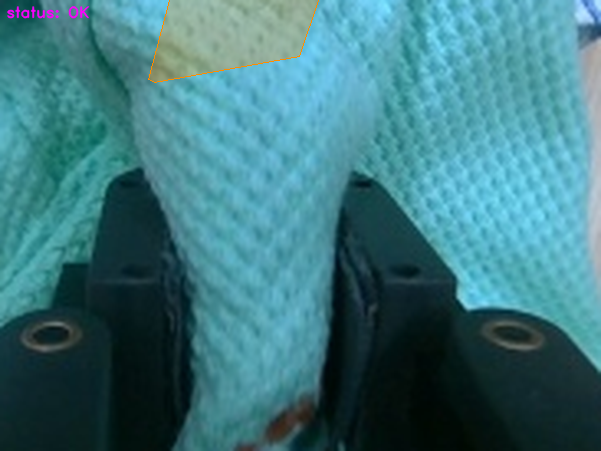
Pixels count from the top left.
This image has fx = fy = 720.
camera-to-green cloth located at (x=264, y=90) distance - 82 millimeters.
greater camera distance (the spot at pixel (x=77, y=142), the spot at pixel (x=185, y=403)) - The spot at pixel (x=77, y=142).
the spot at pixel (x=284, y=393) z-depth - 82 millimeters.
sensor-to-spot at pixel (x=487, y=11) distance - 101 millimeters.
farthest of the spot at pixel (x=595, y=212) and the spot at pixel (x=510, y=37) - The spot at pixel (x=595, y=212).
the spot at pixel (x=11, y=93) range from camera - 107 millimeters.
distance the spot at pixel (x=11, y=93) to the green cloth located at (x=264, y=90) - 48 millimeters.
